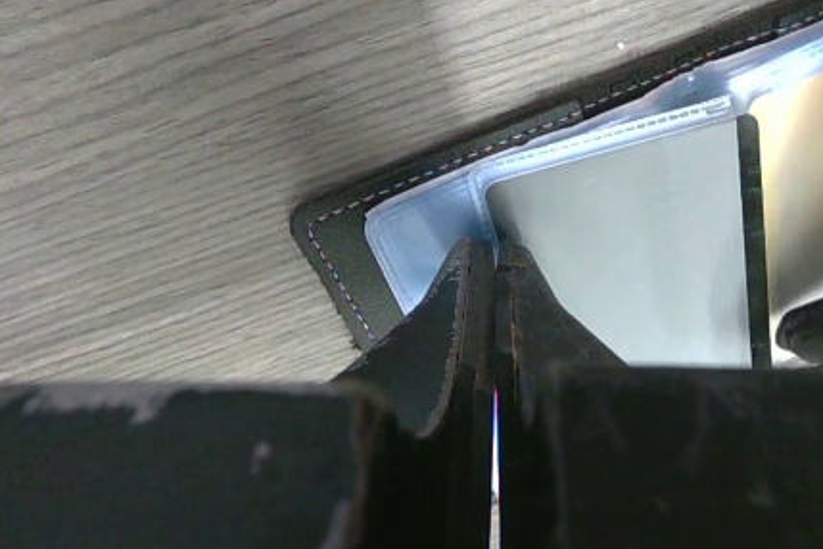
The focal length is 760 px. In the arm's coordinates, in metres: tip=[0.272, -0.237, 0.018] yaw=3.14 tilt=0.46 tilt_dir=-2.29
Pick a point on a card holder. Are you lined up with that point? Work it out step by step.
Card holder: at (768, 64)
Going straight down, the gripper lands at: (480, 235)
Error right in the picture ≈ 0.057 m
Error up in the picture ≈ 0.034 m
Picture right, in the arm's axes = (cos(yaw), sin(yaw)) = (cos(3.14), sin(3.14)) = (-1.000, 0.002)
Picture up, in the arm's axes = (-sin(yaw), cos(yaw)) = (-0.002, -1.000)
Move = error right × picture right + error up × picture up = 0.057 × (-1.000, 0.002) + 0.034 × (-0.002, -1.000) = (-0.057, -0.034) m
New position = tip + move = (0.272, -0.237) + (-0.057, -0.034) = (0.215, -0.271) m
Length of the move = √((-0.057)² + (-0.034)²) = 0.066 m
Lined up (within 0.02 m)? 0.066 ≥ 0.02, so no
